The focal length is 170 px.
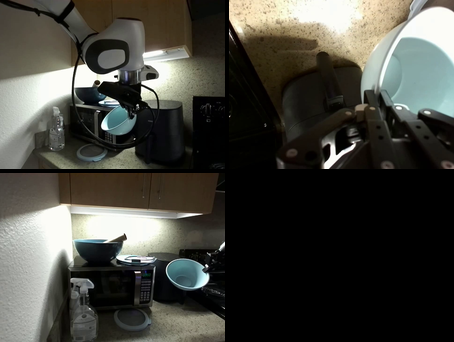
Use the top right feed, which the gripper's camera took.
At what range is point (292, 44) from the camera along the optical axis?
41.4 cm

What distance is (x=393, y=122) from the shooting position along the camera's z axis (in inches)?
4.97

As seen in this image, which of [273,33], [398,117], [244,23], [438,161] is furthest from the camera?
[273,33]

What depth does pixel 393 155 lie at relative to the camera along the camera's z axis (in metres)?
0.073

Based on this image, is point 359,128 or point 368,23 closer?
point 359,128

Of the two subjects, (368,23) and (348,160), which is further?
(368,23)

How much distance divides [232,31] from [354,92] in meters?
0.292

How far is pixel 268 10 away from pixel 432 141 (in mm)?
370

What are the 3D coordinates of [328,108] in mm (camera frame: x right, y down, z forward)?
(-29, 54, 384)

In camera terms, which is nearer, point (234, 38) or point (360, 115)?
point (360, 115)

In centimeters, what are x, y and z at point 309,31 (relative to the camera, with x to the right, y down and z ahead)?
(-7.6, -12.4, 40.3)

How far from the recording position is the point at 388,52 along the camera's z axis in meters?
0.153

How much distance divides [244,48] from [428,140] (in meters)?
0.414

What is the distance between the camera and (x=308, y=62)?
468 mm

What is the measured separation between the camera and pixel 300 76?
47.7 cm

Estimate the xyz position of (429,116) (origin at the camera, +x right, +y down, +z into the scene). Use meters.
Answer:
(0.060, 0.021, 0.115)

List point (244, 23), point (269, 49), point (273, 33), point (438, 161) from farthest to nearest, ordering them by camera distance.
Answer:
point (269, 49) > point (273, 33) > point (244, 23) > point (438, 161)

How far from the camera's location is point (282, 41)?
40.2cm

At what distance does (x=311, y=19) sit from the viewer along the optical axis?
0.384 meters

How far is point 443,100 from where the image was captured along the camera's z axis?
0.809ft

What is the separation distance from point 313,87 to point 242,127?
239 mm

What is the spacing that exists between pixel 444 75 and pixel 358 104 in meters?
0.203

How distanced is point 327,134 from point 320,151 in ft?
0.039
